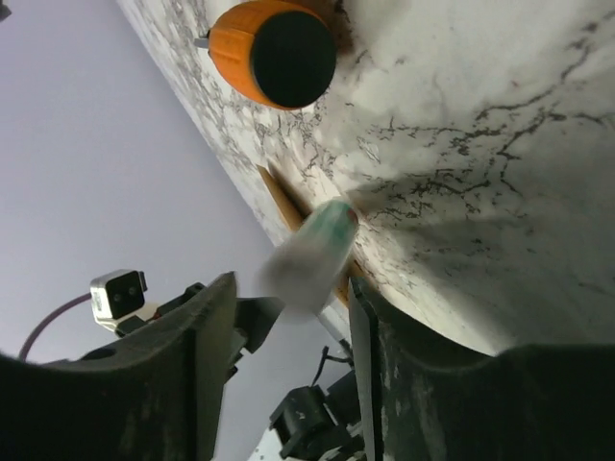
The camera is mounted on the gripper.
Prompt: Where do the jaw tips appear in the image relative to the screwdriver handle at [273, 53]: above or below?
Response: Below.

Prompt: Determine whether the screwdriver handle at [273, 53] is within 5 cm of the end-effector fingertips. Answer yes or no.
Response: No.

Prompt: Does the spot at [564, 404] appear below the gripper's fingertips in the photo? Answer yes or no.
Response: Yes.

